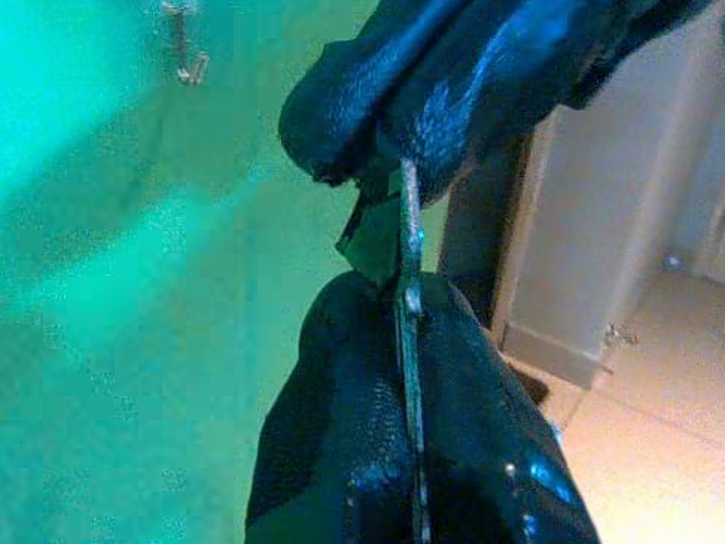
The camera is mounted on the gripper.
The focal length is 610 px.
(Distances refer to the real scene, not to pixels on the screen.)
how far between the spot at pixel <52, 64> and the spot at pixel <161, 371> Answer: Roughly 135 millimetres in a straight line.
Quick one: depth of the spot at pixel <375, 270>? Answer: Roughly 82 millimetres from the viewpoint.
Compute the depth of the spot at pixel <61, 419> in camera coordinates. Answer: That's 222 millimetres.
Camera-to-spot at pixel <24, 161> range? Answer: Close to 178 millimetres.
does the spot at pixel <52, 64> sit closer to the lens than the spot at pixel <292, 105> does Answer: No.
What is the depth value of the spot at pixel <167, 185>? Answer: The spot at pixel <167, 185> sits about 227 millimetres away.
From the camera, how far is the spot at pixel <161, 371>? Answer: Around 259 millimetres.
